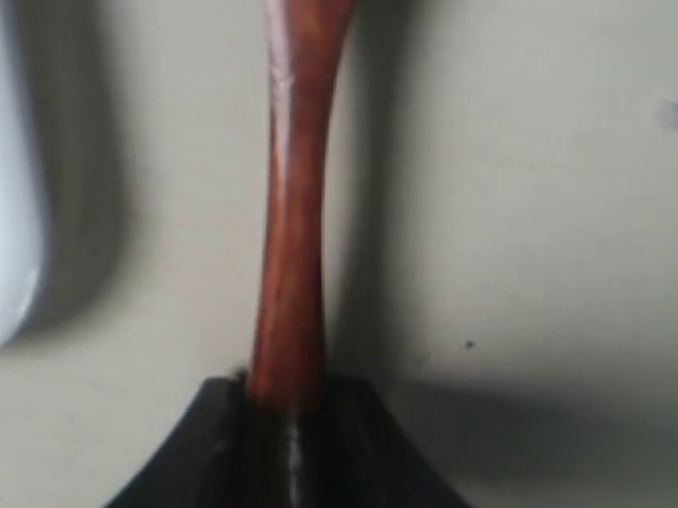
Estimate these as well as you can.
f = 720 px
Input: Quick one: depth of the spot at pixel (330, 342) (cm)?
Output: roughly 10.9 cm
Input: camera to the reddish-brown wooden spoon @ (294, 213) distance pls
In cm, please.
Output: roughly 9.1 cm
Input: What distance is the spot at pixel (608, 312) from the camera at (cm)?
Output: roughly 10.2 cm
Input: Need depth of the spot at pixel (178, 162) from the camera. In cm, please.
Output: roughly 9.8 cm
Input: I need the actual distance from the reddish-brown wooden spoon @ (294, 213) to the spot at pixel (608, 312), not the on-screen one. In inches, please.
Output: roughly 1.8 in
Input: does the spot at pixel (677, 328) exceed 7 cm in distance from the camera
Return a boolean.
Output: true
